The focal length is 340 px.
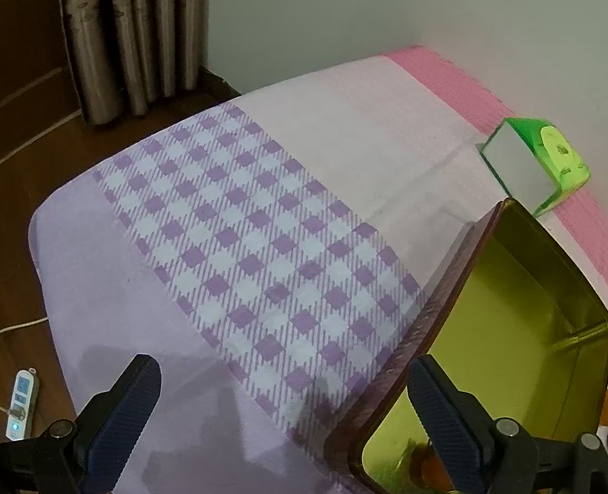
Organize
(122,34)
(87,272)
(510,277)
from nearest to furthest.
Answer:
(87,272)
(510,277)
(122,34)

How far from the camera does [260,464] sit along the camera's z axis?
15.5 cm

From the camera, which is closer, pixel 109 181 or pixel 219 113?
pixel 109 181

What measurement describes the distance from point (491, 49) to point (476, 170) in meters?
0.27

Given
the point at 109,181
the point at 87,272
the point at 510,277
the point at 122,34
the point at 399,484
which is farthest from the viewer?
the point at 122,34

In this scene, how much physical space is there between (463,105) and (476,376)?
0.35m

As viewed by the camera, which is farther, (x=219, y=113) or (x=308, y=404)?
(x=219, y=113)

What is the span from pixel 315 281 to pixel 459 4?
504 millimetres

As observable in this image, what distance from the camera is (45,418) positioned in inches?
20.43

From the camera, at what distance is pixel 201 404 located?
6.46 inches

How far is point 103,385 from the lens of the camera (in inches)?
6.05

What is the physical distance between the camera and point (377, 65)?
0.38 meters

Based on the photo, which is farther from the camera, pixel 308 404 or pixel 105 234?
pixel 105 234

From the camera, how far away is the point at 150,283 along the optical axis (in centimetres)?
19.1

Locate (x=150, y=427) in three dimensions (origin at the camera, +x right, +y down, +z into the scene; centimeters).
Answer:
(-8.3, 9.8, 15.0)

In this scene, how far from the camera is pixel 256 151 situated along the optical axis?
0.854 feet

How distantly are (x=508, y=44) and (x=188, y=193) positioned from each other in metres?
0.50

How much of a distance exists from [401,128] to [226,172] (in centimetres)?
18.7

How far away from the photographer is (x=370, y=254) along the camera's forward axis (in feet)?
0.77

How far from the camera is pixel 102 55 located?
68.7 centimetres

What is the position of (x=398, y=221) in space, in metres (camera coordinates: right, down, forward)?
(0.074, -0.021, 0.255)

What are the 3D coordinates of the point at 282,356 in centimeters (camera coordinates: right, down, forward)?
(-1.2, 6.3, 18.8)

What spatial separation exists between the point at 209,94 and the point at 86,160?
47.2 cm
